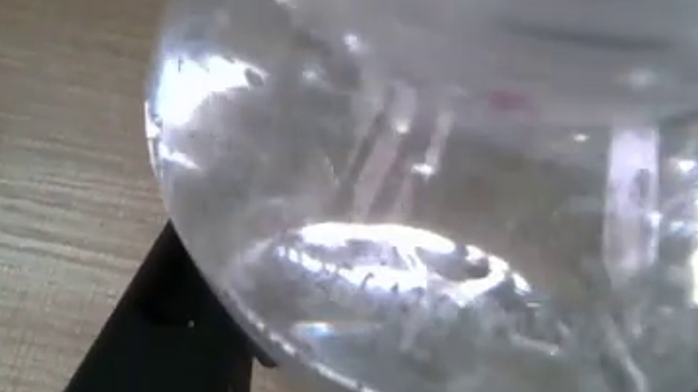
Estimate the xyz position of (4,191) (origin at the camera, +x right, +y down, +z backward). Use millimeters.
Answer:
(-109, -2, -206)

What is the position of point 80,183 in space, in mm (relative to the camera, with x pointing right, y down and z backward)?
(-86, -4, -208)

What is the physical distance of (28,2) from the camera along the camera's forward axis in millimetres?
231

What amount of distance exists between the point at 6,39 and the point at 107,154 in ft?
0.196

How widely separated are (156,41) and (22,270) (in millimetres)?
89

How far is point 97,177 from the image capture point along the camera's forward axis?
0.209 meters

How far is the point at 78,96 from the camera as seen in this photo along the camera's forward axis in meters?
0.219

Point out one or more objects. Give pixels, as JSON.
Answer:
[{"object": "clear bottle", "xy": [501, 200]}]

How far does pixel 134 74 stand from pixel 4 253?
0.071m

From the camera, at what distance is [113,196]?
0.207 meters

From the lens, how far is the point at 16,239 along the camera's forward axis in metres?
0.201

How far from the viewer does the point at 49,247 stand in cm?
20.1

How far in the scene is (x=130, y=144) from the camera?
21.4 centimetres

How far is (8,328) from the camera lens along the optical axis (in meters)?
0.191
